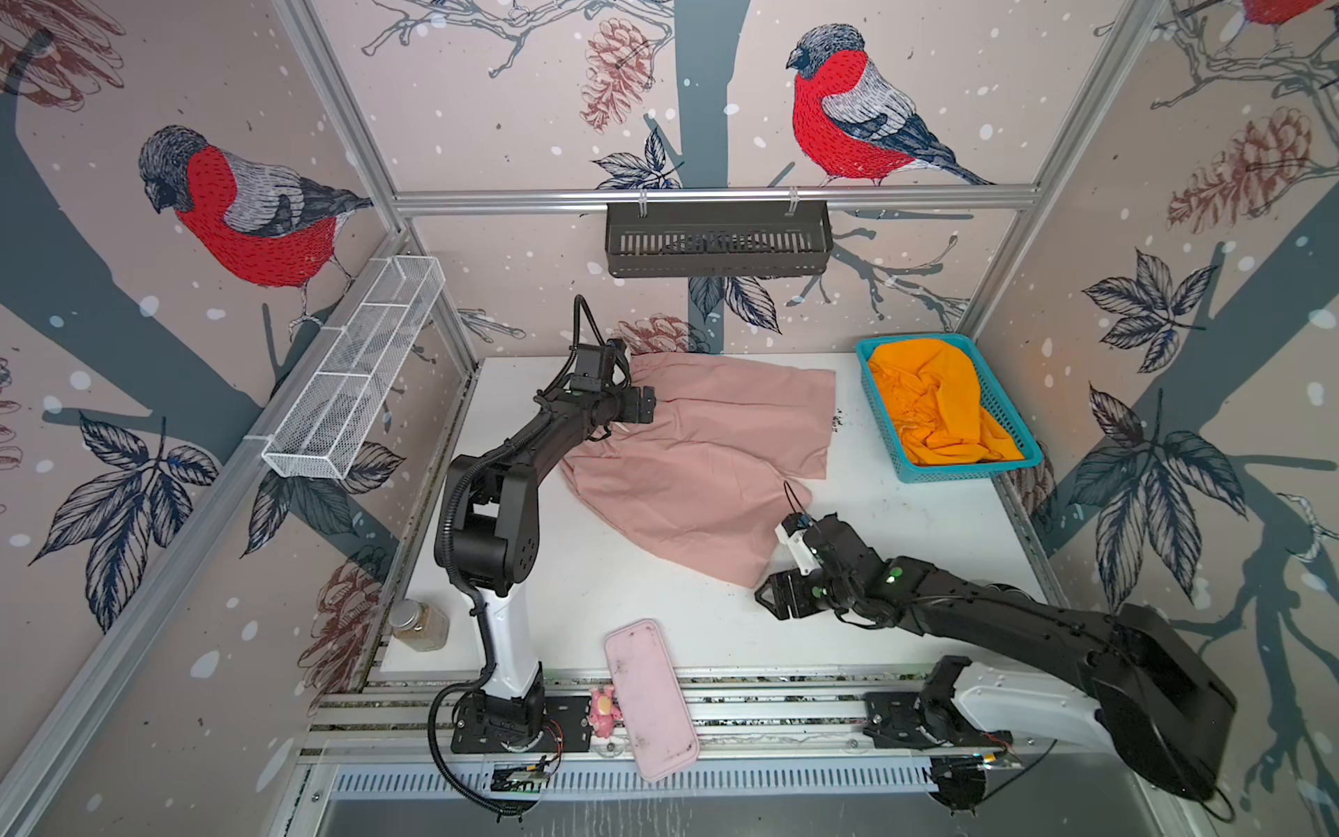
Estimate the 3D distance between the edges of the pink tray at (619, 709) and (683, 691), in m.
0.10
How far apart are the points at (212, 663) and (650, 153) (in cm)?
96.0
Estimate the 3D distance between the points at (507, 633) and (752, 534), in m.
0.45
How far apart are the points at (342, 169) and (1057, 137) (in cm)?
122.3
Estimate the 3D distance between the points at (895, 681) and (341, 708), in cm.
86.1
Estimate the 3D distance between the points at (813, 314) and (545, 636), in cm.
87.1
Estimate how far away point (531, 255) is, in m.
1.06
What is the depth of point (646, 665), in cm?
77.6
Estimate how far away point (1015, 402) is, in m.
1.01
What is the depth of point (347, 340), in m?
0.79
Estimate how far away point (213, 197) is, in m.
0.62
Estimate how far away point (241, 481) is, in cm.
60.1
